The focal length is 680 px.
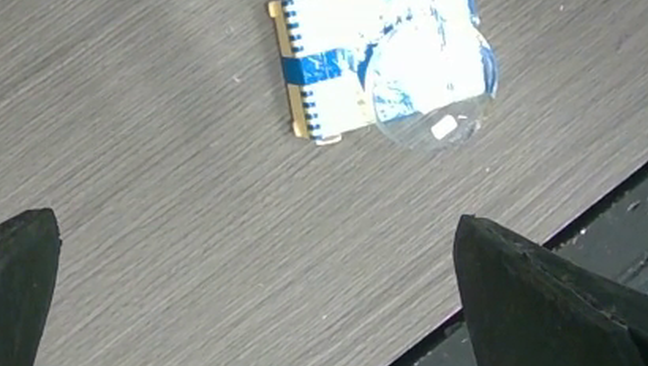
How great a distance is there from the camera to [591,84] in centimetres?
38.1

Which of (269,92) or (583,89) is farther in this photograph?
(583,89)

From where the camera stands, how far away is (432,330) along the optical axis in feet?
1.252

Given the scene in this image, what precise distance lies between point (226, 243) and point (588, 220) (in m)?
0.209

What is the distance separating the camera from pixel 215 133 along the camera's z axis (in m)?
0.317

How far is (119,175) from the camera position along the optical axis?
1.006 feet

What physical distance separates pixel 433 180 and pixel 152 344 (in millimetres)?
164

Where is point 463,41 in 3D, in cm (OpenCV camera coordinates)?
(6.4, -6.6, 32.2)

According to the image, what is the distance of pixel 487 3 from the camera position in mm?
349

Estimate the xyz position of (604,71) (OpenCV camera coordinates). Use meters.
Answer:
(0.151, -0.061, 0.381)

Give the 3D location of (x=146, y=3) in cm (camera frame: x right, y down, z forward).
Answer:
(-7.9, -8.0, 29.3)

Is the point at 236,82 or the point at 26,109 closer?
the point at 26,109

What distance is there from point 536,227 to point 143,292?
8.47 inches

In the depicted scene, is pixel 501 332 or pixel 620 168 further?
pixel 620 168

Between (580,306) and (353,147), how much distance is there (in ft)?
0.823

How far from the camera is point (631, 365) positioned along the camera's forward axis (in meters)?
0.082

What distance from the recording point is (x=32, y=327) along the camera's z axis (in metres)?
0.130

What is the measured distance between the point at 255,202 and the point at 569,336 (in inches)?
9.60

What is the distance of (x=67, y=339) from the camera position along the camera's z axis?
0.316 meters

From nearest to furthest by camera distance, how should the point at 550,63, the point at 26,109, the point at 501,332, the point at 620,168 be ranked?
the point at 501,332 < the point at 26,109 < the point at 550,63 < the point at 620,168

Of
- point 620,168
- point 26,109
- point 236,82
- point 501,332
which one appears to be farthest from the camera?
point 620,168

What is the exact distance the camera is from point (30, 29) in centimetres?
27.9

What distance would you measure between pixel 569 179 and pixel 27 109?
285mm
